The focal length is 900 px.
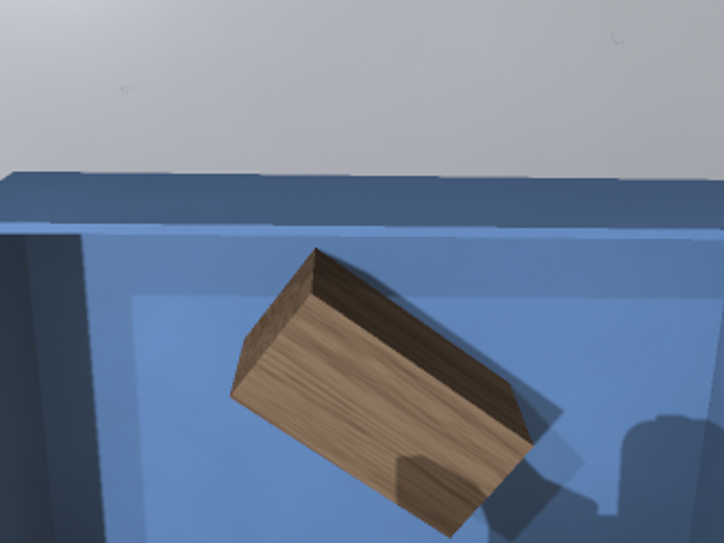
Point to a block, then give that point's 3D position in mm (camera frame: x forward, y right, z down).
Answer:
[381,396], at (197, 4, 27)

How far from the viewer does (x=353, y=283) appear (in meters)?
0.21

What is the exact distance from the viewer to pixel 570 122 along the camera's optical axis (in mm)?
211

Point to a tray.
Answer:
(292,541)

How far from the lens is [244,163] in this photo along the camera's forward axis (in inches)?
8.37

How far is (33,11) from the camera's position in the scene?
7.86 inches

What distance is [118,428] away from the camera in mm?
232

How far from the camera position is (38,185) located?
0.20 meters

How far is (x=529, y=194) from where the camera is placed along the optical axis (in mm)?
200

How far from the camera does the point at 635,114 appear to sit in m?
0.21

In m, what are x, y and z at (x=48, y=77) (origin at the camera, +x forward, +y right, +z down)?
(0.205, -0.072, -0.045)
